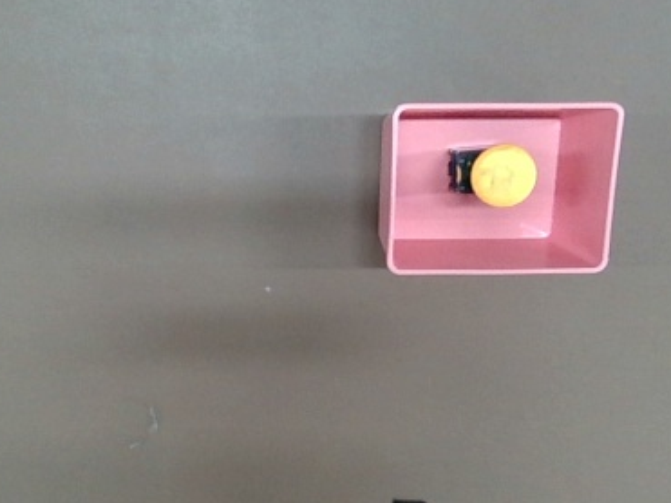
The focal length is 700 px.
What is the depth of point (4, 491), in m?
0.57
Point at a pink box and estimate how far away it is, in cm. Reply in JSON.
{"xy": [440, 232], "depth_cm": 52.0}
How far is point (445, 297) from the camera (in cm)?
53.4
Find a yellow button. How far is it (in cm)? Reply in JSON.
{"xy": [505, 174], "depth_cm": 42.7}
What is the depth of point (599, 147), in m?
0.45
